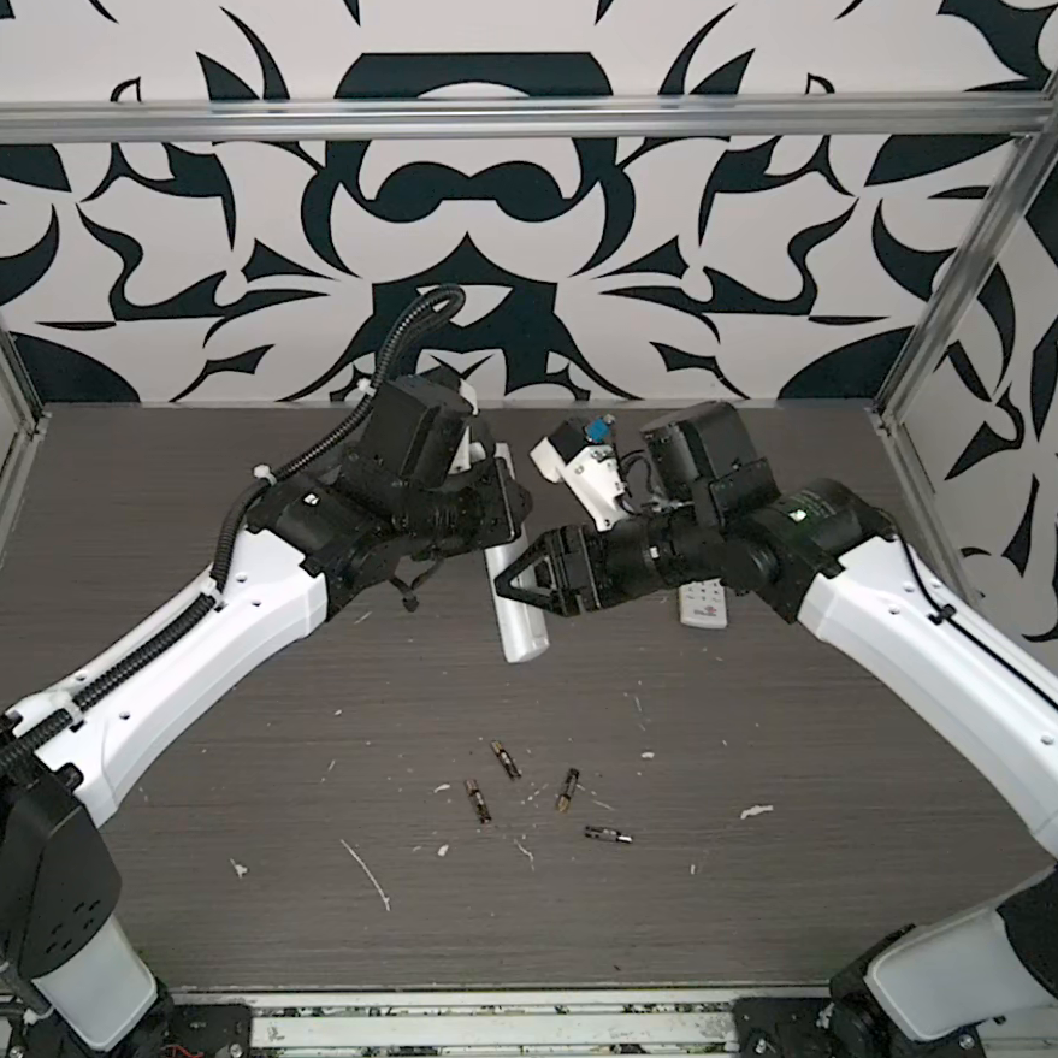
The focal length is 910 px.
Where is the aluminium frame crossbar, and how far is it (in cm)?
(606, 118), 93.5 cm
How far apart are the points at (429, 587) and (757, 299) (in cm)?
71.2
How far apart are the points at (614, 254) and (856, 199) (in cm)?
27.7
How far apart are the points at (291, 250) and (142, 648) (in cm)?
73.3
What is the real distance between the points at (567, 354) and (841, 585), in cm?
75.3
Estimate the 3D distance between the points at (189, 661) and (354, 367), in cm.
79.4
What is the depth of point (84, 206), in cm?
104.5
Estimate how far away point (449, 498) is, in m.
0.665
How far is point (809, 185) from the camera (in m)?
1.031
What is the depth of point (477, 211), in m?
1.063
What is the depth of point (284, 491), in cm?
57.0
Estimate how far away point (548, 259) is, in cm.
110.9
